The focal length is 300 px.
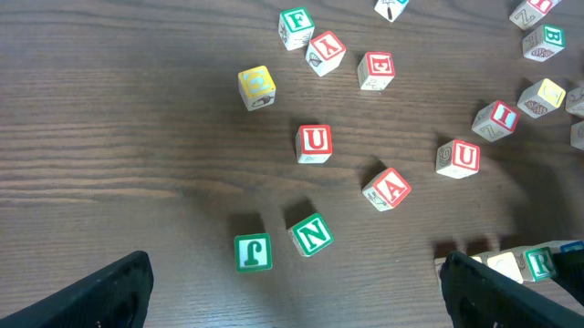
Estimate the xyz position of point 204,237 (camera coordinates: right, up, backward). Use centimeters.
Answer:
(-8.4, -6.8, -27.8)

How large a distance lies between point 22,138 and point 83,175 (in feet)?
0.226

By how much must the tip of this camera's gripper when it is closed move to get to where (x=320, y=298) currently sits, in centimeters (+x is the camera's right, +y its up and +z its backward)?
(2.6, -9.2, -18.2)

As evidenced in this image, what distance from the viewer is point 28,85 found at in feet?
0.967

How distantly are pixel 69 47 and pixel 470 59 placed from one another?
474 millimetres

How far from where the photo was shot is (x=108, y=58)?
315mm

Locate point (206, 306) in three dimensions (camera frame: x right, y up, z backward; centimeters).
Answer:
(-7.8, -12.6, -26.2)

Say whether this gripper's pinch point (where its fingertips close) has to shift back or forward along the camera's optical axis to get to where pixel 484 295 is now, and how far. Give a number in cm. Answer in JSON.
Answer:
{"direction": "back", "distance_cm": 2.3}

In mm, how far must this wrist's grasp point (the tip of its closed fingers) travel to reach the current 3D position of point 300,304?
202

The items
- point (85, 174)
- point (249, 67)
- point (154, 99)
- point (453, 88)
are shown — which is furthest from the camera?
point (453, 88)

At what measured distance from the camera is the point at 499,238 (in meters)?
0.319

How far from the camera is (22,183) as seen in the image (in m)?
0.269

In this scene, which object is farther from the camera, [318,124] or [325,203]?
[318,124]

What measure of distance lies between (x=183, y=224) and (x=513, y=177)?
1.205 ft

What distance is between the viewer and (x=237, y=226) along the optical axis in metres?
0.285

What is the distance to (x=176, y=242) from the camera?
273 millimetres

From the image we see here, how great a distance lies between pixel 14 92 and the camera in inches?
11.45

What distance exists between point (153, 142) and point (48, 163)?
95 millimetres

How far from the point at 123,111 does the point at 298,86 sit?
0.611 feet

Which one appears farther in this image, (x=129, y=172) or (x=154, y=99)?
(x=154, y=99)

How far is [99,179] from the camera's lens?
0.279m

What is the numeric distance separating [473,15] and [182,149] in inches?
16.58

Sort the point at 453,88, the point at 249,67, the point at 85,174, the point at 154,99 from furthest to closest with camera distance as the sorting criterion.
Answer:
the point at 453,88 > the point at 249,67 > the point at 154,99 > the point at 85,174

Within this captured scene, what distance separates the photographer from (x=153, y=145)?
0.969ft

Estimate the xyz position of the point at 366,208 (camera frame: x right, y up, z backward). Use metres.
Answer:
(0.075, -0.045, -0.308)

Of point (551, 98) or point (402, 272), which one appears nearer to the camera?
point (402, 272)

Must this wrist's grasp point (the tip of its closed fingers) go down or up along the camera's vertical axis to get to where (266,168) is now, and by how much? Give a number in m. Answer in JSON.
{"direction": "up", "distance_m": 0.030}
